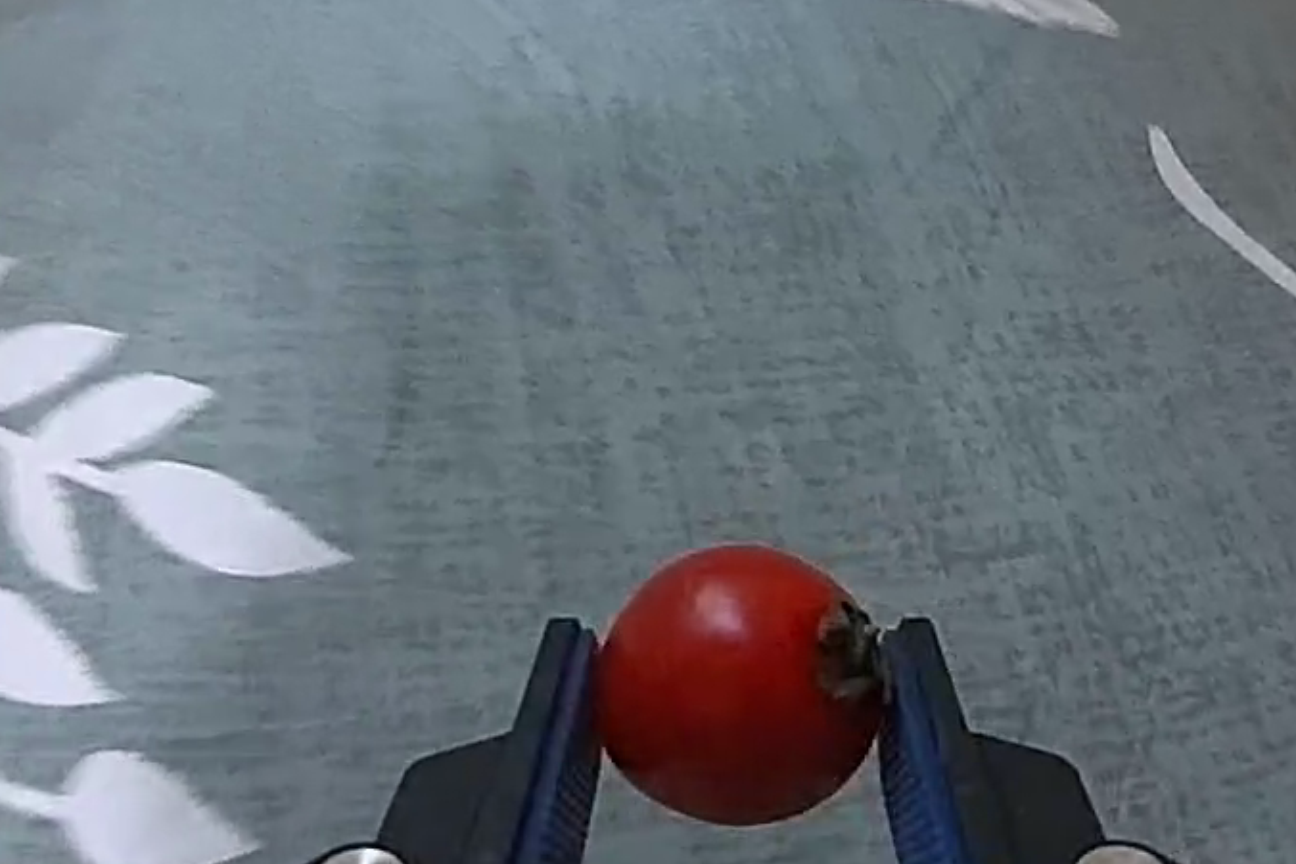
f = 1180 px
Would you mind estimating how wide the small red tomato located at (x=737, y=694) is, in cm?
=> 2.8 centimeters
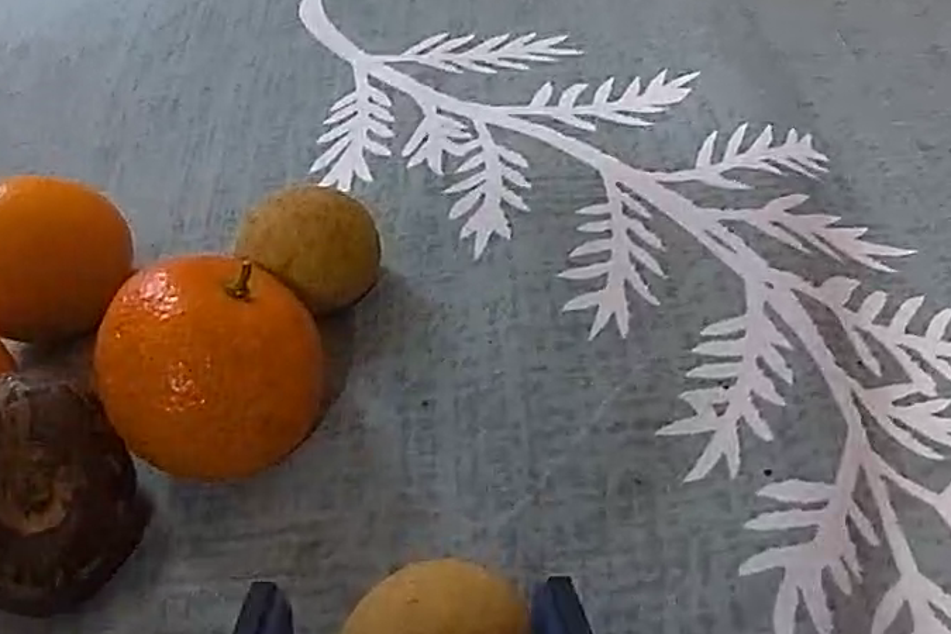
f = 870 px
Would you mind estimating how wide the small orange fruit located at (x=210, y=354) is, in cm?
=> 3.9 centimeters
